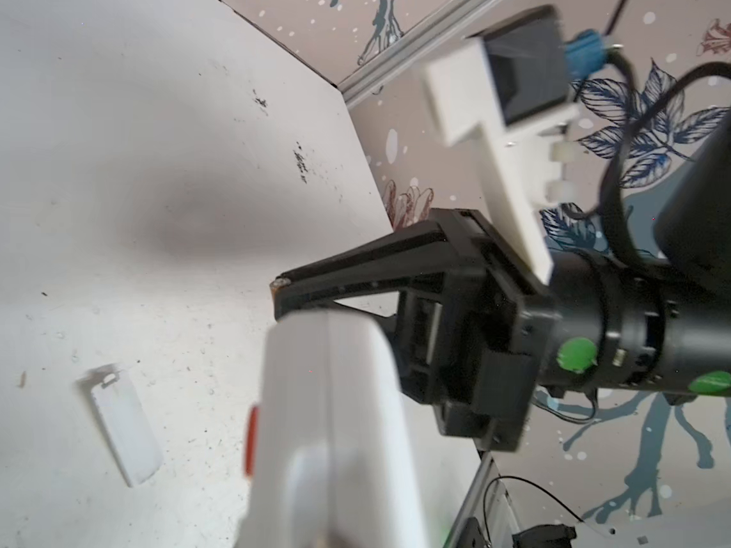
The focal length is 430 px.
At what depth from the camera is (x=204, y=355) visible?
312mm

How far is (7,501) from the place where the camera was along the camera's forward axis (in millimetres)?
180

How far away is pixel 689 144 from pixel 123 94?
765 mm

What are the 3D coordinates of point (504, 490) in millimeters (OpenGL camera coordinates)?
(241, -358, -806)

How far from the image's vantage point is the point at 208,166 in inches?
15.86

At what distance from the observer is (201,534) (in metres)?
0.261

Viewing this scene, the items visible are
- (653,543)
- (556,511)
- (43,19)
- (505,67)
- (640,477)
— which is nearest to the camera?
(505,67)

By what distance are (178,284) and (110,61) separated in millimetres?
189

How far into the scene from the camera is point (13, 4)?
0.894 ft

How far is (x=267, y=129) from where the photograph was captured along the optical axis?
0.539m

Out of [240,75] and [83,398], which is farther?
[240,75]

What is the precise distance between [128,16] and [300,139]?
0.276 metres

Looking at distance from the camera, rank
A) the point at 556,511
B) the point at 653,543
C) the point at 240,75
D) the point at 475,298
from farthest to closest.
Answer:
the point at 556,511, the point at 240,75, the point at 653,543, the point at 475,298

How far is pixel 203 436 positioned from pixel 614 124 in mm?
749

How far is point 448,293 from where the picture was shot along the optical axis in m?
0.173

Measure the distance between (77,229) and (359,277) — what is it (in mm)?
198

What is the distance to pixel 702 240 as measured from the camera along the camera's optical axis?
0.170 metres

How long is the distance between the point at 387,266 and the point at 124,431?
7.21 inches

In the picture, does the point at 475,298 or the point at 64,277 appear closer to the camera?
the point at 475,298

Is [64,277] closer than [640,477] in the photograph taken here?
Yes

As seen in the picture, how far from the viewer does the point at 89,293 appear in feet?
0.818

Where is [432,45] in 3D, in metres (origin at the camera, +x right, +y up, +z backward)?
(0.123, 0.417, -0.859)

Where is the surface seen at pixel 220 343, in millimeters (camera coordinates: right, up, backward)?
(-117, -51, -332)
